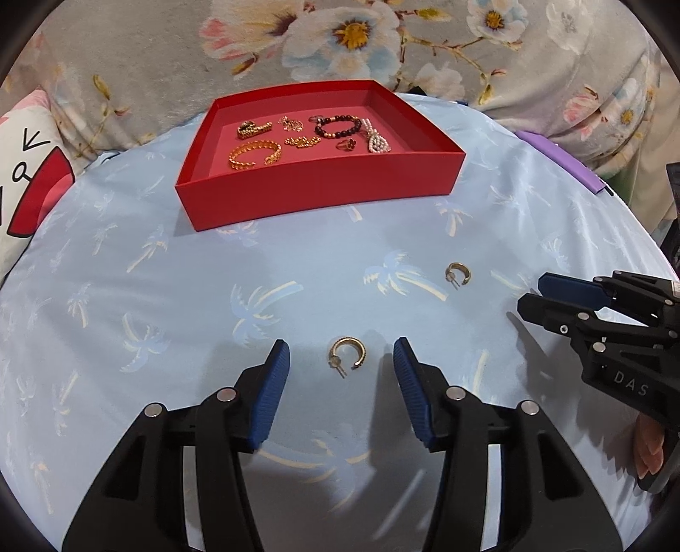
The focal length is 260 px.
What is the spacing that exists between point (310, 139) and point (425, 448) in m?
0.313

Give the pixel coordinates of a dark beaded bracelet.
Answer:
[338,125]

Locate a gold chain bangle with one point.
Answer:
[255, 154]

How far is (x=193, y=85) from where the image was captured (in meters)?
0.322

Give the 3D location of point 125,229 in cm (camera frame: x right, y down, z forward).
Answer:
(-22.1, -4.7, 19.8)

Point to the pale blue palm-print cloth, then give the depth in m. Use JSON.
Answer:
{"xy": [128, 297], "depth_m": 0.146}

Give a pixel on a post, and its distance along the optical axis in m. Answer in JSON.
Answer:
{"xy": [341, 369], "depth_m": 0.125}

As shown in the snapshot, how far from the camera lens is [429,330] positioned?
0.140 m

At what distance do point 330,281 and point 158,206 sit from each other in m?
0.206

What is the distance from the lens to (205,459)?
0.046m

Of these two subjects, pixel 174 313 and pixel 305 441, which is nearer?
pixel 305 441

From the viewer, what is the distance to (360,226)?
7.79 inches

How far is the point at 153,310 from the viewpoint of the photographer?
0.463 feet

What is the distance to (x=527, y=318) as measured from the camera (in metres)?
0.131

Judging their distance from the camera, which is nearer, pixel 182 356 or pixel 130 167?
pixel 182 356

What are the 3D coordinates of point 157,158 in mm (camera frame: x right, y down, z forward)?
(-261, -168, 277)

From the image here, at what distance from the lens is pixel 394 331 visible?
0.139 meters

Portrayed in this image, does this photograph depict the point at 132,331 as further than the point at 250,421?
Yes

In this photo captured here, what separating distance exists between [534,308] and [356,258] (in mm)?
122

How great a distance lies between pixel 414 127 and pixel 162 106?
1.484 feet

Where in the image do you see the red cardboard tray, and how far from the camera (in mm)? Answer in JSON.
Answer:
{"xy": [319, 187], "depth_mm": 193}

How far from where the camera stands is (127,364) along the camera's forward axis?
0.373ft
